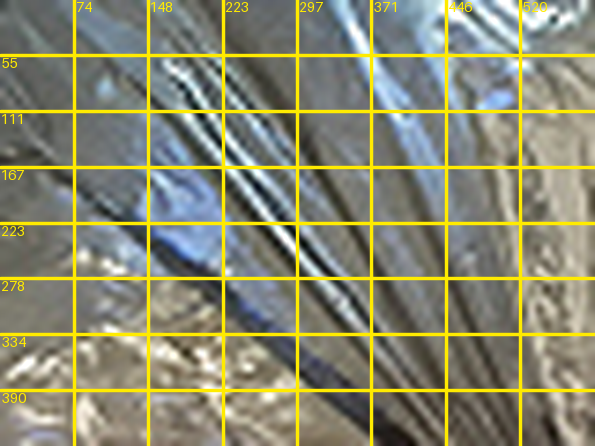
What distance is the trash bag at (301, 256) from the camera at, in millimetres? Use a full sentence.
Seen from the camera, the trash bag at (301, 256) lies at a depth of 131mm.

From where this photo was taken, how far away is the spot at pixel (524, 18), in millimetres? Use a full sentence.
The spot at pixel (524, 18) appears at a camera distance of 136mm.

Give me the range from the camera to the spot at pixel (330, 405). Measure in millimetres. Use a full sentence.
The range from the camera to the spot at pixel (330, 405) is 126mm.

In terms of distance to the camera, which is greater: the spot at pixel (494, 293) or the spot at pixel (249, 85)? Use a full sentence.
In terms of distance to the camera, between the spot at pixel (494, 293) and the spot at pixel (249, 85) the larger belongs to the spot at pixel (249, 85).

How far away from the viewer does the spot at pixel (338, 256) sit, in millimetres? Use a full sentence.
From the look of it, the spot at pixel (338, 256) is 129mm from the camera.

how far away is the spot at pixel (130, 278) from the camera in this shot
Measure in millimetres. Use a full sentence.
Seen from the camera, the spot at pixel (130, 278) lies at a depth of 140mm.

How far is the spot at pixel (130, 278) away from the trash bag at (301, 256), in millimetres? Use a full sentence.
The straight-line distance between the spot at pixel (130, 278) and the trash bag at (301, 256) is 34mm.

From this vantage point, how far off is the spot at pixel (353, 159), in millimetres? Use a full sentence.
The distance between the lens and the spot at pixel (353, 159) is 132mm.

